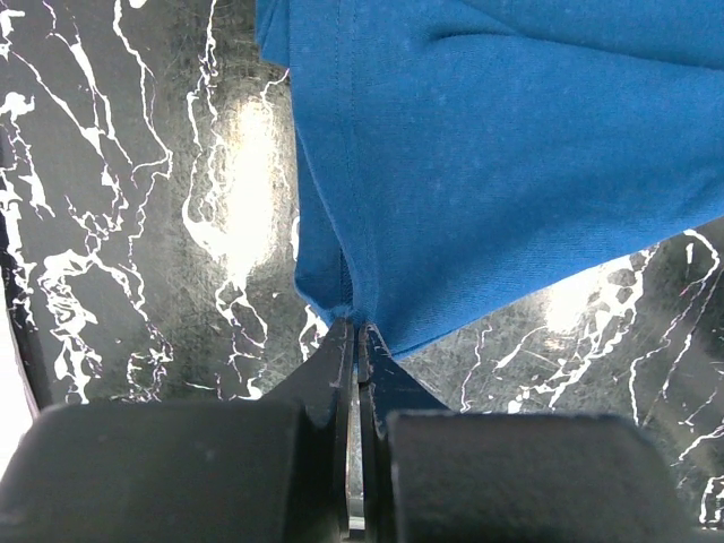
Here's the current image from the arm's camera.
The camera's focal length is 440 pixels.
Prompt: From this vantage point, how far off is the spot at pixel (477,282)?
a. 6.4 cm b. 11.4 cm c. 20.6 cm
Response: c

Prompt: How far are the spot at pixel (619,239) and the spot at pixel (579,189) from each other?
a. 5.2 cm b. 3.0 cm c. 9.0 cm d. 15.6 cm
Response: b

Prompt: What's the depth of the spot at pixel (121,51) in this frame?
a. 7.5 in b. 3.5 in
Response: a

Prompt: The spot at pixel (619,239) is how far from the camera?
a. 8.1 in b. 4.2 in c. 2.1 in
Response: a

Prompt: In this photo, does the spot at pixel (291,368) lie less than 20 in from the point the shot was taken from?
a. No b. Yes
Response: b

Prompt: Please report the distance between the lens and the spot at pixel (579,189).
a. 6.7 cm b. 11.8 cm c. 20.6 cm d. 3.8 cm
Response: c

